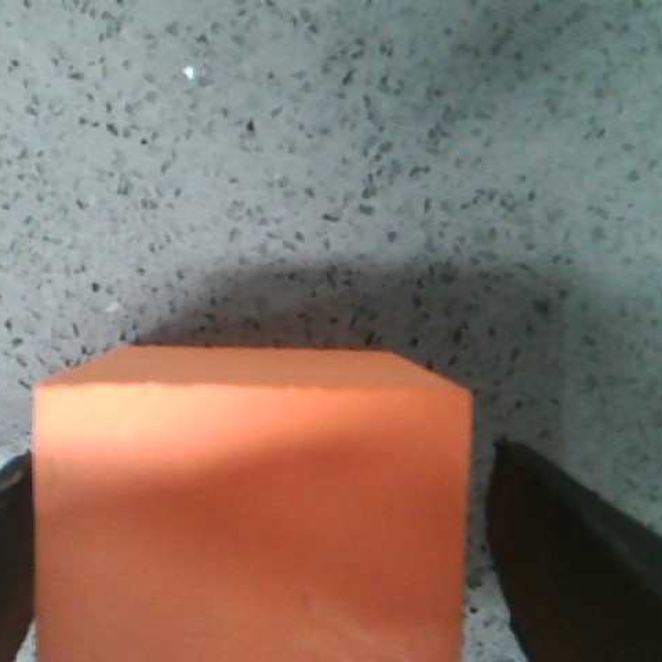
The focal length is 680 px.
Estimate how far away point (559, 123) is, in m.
0.154
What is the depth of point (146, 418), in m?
0.092
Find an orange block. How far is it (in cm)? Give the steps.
Location: (246, 504)
Endpoints: (36, 504), (466, 504)
Size in pixels = 466 - 36 = 430 px
True size ~ 5.8 cm
Depth = focal length * true size / size in pixels = 680 * 5.8 / 430 = 9.2 cm
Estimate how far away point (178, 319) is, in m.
0.153
